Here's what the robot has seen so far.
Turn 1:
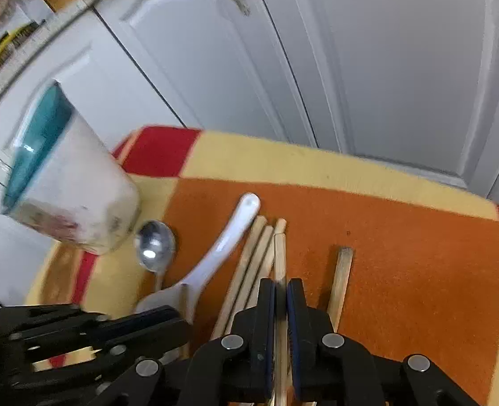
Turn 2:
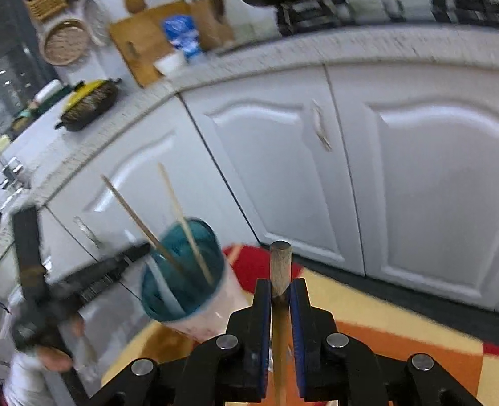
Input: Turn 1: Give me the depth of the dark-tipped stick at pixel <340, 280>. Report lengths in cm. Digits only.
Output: 14.2
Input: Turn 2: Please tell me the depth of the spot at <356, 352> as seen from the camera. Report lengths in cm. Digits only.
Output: 6.5
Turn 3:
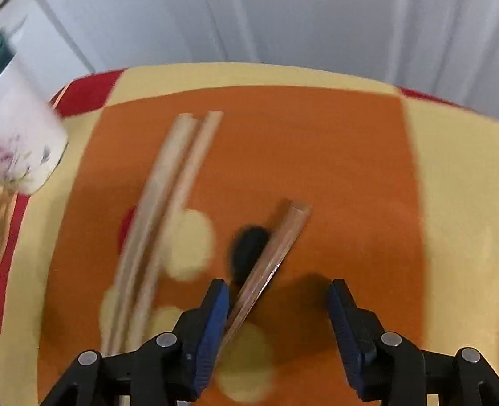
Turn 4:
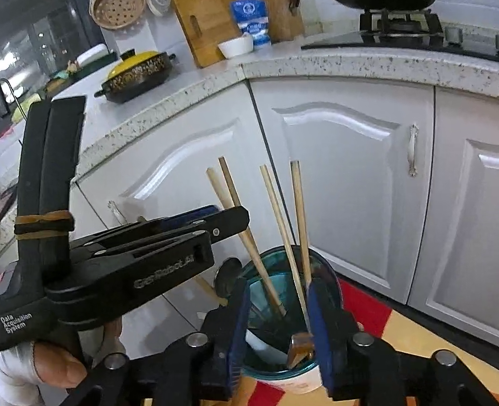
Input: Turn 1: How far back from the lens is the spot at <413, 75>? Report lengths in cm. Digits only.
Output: 35.6
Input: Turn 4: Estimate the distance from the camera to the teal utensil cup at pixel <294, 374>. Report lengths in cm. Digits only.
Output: 18.5
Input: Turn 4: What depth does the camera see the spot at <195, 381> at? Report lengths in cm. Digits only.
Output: 6.8
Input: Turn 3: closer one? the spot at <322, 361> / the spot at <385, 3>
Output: spot at <322, 361>
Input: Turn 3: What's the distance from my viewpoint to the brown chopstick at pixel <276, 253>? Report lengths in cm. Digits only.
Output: 13.6
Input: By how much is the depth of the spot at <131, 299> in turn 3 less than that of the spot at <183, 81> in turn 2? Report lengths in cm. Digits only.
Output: 49.8
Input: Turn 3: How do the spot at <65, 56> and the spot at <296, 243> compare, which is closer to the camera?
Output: spot at <296, 243>
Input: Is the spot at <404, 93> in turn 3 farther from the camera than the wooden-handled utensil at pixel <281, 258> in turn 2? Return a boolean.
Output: True
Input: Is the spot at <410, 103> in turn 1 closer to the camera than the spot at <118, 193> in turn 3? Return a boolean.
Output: False
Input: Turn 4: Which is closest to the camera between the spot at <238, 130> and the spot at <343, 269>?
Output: spot at <238, 130>
